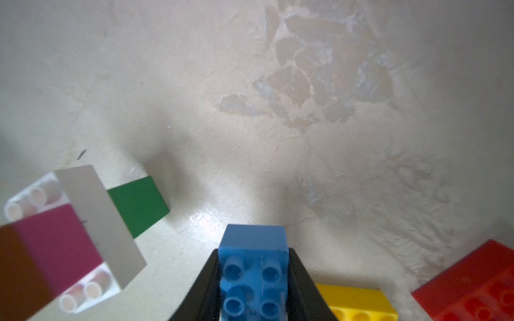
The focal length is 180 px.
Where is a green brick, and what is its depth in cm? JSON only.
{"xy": [140, 203], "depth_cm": 12.4}
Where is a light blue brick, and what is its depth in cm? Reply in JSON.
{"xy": [254, 250], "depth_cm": 8.7}
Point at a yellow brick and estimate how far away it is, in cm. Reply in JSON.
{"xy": [356, 304], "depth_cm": 12.2}
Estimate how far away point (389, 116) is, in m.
0.12
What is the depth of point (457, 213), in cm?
12.4
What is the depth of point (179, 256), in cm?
15.1
